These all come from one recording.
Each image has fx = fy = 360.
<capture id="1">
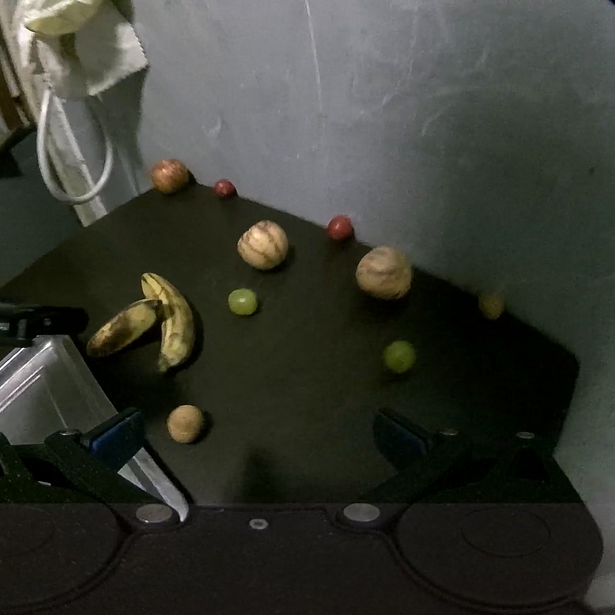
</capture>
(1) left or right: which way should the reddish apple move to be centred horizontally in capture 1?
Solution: Right
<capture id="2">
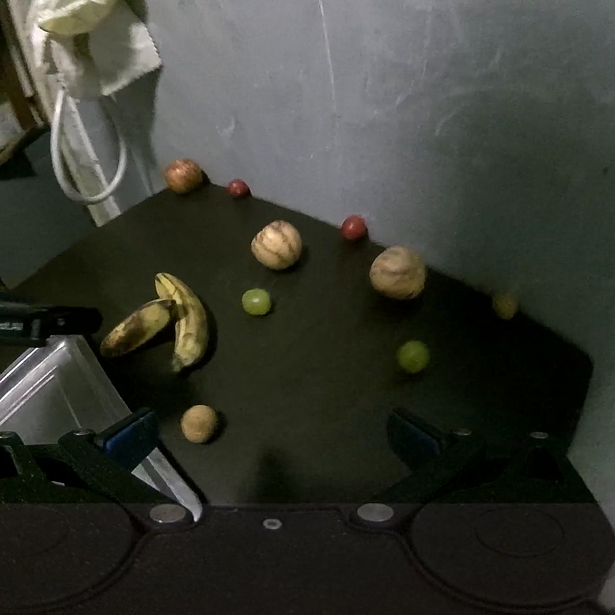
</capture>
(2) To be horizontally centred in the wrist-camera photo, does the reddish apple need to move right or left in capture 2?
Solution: Right
